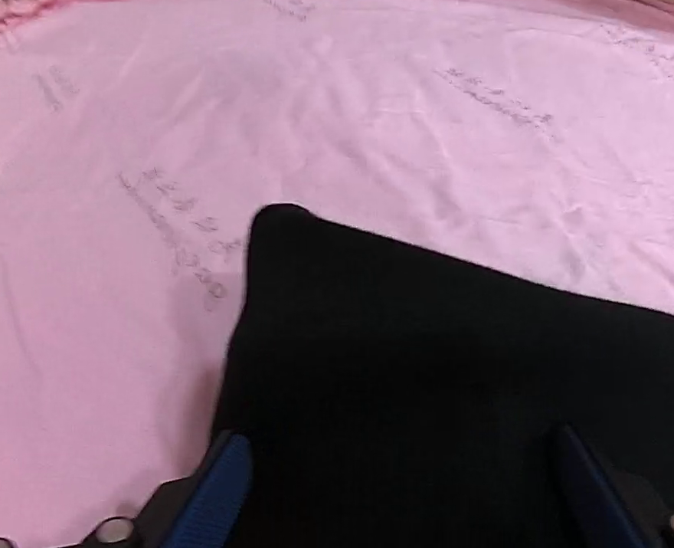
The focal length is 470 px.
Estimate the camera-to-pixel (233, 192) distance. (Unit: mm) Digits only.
227
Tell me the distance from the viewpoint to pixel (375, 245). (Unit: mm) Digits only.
168
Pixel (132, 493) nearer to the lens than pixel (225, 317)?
yes
